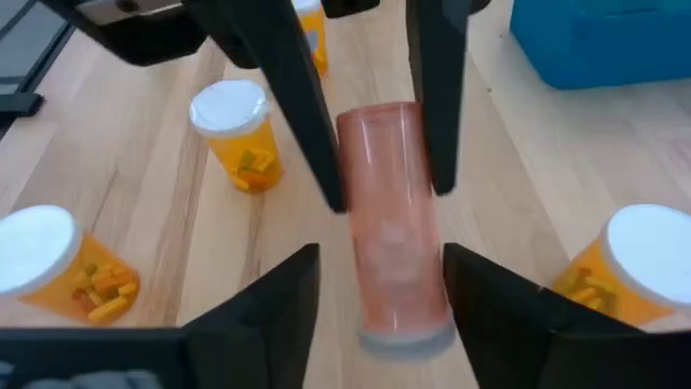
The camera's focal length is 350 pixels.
**Question:** From the camera's view, is the white cap @ column 39, row 230 positioned to the right of the gripper?
**Answer:** no

**Question:** i want the white cap @ column 39, row 230 where the slim pink bottle @ column 406, row 331 is. how far left/right, up/down and forward/back in camera terms?
**Answer:** right by 16 centimeters, down by 2 centimeters, back by 8 centimeters

